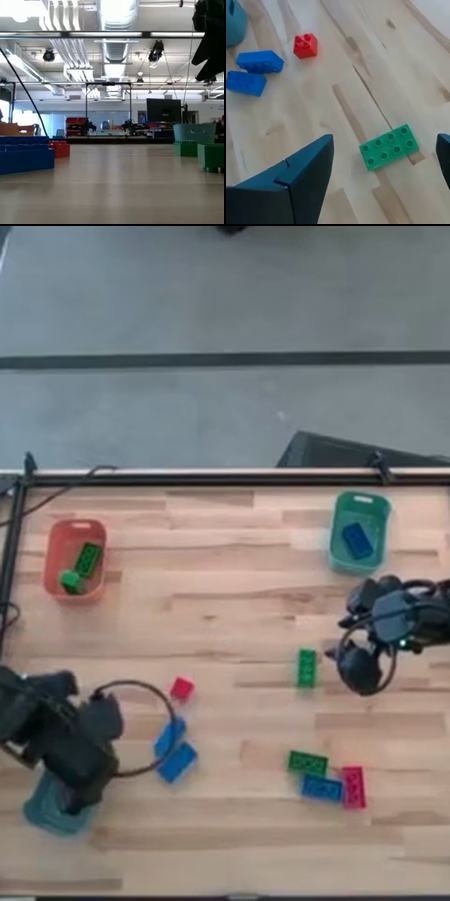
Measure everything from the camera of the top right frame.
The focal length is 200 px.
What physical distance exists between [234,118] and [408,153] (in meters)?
0.283

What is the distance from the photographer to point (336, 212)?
24.6 centimetres

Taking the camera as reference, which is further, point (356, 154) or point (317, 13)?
point (317, 13)

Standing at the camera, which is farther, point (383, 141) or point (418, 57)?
point (418, 57)

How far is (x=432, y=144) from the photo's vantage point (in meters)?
0.225

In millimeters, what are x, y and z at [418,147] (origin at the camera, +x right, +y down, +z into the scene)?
(88, 39, 213)

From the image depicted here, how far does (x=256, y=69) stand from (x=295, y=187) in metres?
0.323

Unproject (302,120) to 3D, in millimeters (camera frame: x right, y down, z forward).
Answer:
(-50, 12, 307)

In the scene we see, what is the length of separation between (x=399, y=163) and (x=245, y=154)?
22.8cm

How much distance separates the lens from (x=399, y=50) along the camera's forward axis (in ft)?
0.927

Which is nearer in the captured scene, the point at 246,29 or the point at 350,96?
the point at 350,96

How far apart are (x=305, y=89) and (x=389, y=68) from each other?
5.14 inches

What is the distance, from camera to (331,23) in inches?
13.75

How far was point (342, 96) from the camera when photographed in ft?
0.964

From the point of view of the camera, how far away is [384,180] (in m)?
0.235

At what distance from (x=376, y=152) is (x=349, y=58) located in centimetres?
15.3

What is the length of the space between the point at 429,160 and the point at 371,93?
11.5 centimetres

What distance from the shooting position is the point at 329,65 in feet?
1.053

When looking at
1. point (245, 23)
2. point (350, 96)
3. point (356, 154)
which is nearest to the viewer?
point (356, 154)

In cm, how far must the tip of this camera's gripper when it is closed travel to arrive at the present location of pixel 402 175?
14.3

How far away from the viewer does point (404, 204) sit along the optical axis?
0.218m

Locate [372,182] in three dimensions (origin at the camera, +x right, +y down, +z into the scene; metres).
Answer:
(0.042, 0.085, 0.240)

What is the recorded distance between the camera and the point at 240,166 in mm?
322

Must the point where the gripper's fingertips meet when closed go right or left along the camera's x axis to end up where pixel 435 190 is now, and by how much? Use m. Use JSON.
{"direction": "right", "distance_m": 0.079}

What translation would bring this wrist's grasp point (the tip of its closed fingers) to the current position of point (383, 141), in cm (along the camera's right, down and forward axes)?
(2.4, 1.6, 12.2)

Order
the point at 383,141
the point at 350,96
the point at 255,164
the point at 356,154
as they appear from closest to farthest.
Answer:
the point at 383,141 < the point at 356,154 < the point at 350,96 < the point at 255,164

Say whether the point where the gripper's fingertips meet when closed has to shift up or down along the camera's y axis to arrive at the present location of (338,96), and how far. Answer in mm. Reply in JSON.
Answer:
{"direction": "up", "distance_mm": 41}
